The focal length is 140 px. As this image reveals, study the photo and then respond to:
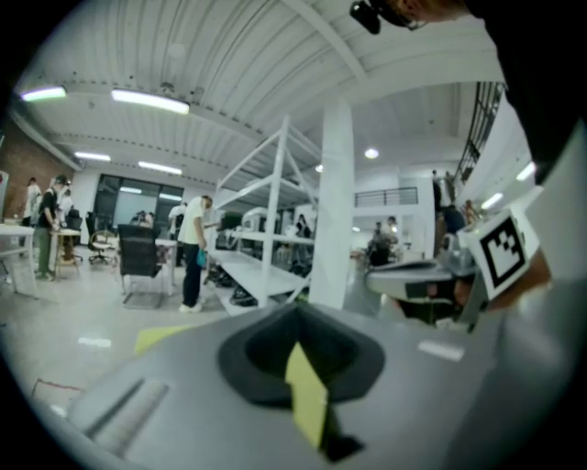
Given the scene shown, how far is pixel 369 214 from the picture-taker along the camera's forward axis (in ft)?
20.297

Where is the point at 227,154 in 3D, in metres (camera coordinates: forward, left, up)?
(2.949, 1.678, 1.999)

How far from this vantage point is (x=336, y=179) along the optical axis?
1.063 m

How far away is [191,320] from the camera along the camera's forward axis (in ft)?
3.820

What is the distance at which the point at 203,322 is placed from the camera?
119.7 centimetres

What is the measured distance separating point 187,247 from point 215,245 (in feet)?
13.014

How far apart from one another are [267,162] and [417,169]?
719.0 centimetres

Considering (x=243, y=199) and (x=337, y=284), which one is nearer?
(x=337, y=284)

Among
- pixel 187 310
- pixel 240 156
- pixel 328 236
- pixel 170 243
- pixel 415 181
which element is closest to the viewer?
pixel 328 236

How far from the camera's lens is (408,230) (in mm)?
5003

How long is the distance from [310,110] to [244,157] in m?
2.094

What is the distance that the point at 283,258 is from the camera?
4377mm

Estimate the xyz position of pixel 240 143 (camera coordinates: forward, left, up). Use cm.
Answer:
(253.3, 115.3, 195.9)

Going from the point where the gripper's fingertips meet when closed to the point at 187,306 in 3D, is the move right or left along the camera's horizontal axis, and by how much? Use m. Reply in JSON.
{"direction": "left", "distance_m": 1.289}

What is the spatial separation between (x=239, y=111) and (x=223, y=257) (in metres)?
2.322

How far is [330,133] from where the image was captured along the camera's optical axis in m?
1.141

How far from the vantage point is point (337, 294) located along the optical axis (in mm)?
1085

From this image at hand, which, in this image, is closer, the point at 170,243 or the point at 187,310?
the point at 187,310

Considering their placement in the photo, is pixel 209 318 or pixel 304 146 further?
pixel 209 318

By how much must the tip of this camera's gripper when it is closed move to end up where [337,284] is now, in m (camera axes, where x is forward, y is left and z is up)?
(0.963, -0.347, -0.350)

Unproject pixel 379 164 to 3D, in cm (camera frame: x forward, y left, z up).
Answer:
(569.2, -410.9, 342.7)

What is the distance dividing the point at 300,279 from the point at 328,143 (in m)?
1.349

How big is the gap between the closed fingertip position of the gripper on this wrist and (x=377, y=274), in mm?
104

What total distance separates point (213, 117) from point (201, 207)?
1558mm

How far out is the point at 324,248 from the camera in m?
1.082

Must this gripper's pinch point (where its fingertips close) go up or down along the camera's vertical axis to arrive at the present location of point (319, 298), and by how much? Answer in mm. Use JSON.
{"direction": "down", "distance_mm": 470}

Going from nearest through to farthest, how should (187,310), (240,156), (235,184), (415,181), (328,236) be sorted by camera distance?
(328,236)
(187,310)
(235,184)
(240,156)
(415,181)
